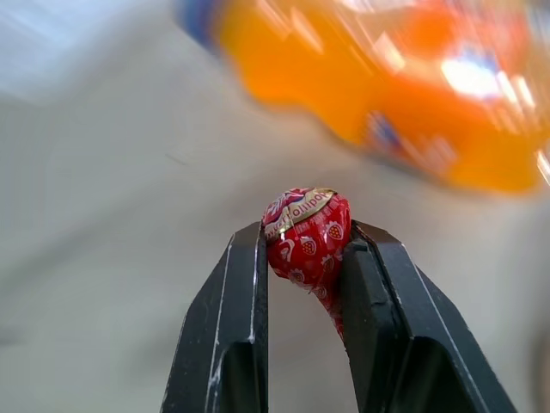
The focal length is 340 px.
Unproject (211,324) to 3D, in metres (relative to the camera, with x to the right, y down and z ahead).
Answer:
(-0.011, 0.022, 0.062)

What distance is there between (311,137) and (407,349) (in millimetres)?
108

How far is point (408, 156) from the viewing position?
125 mm

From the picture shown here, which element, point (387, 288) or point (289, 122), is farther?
point (289, 122)

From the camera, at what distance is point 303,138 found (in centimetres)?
15.0

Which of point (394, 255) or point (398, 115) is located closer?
point (394, 255)

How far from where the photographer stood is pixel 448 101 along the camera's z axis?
0.110m

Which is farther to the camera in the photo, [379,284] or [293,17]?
[293,17]

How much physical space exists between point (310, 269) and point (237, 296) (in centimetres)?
2.3

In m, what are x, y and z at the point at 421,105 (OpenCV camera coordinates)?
(0.051, -0.034, 0.113)

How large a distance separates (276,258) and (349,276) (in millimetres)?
19

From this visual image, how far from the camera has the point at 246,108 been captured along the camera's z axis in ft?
0.512

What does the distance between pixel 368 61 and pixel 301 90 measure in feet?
0.089

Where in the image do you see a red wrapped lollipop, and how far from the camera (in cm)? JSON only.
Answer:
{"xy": [306, 234], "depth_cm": 8.3}

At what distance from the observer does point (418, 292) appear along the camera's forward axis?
0.064 metres

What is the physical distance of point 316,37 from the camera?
11.9 cm

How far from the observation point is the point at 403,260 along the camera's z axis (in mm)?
71

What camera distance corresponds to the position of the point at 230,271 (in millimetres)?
70
